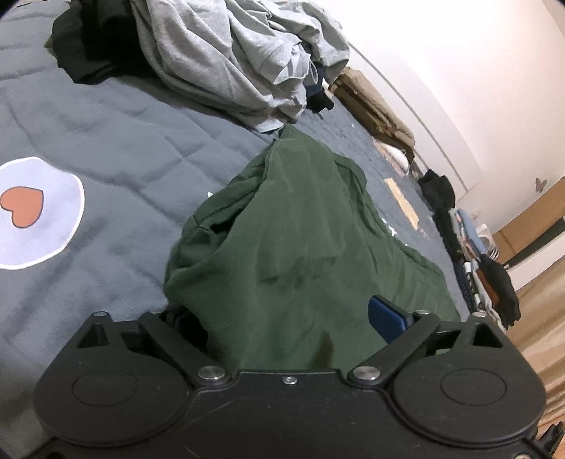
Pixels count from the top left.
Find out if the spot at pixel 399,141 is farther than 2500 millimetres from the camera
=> Nope.
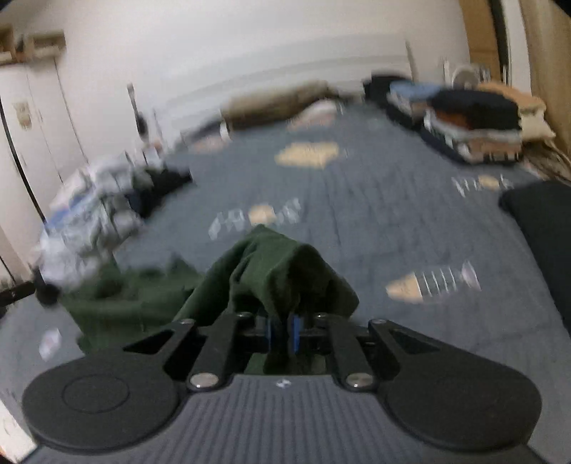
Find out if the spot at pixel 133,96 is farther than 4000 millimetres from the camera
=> Nope.
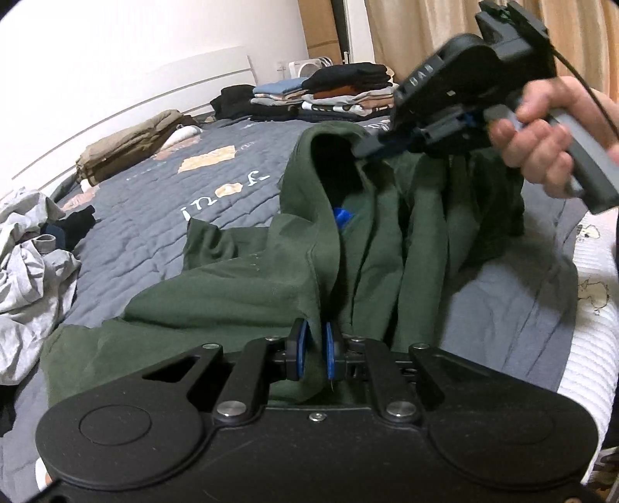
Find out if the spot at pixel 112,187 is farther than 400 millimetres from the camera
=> Yep.
